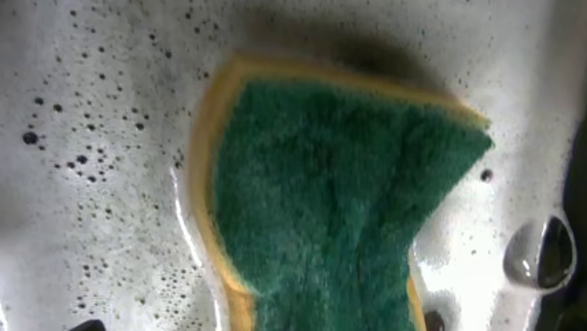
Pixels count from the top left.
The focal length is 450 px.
Any idea how far point x=338, y=286 is from point x=165, y=155? (Unit: millimetres)
56mm
Could you check if point x=491, y=0 is closer to the camera than 80mm?
No
Point x=557, y=154 and point x=338, y=286: which one is nearer to the camera?
Point x=338, y=286
If you stretched a string from point x=491, y=0 straight to point x=65, y=109, how long would it be? (Unit: millimetres)
116mm
Is point x=165, y=155 more than 67mm from where the picture was taken?
Yes
Work out whether point x=488, y=282 or point x=65, y=109 is the more distant one.
Point x=488, y=282
Point x=196, y=315: less than 300mm from camera?
Yes
